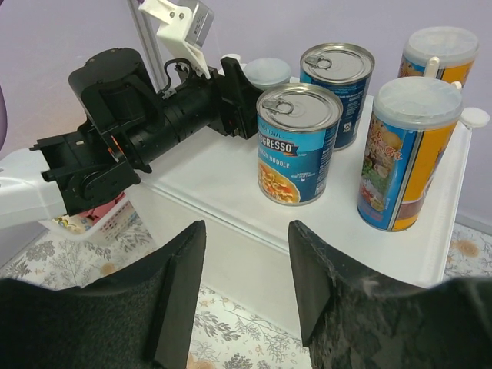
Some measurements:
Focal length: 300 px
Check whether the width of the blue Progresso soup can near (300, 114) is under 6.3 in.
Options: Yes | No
Yes
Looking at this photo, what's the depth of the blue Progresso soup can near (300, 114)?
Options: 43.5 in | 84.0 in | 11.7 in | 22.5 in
11.7 in
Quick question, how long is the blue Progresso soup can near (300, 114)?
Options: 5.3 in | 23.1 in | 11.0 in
5.3 in
